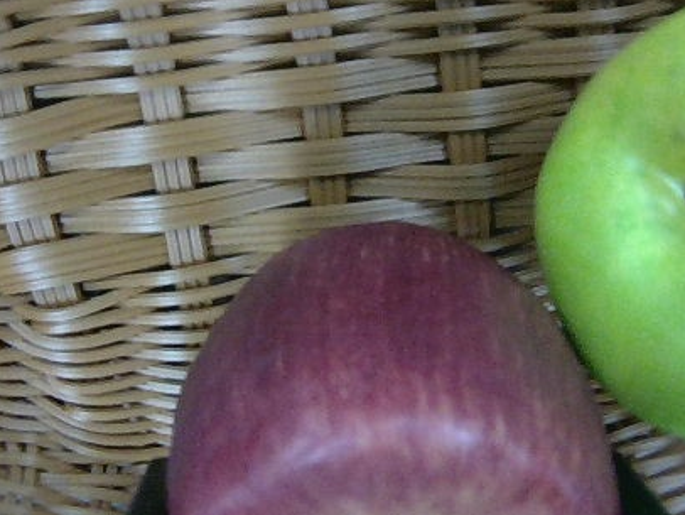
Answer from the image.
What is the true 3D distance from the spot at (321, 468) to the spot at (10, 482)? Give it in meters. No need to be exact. 0.13m
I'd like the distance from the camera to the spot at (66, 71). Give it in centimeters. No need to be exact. 16cm
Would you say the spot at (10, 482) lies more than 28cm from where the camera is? no
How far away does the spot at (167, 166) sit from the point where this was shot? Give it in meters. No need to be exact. 0.17m
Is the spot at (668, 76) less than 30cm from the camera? yes
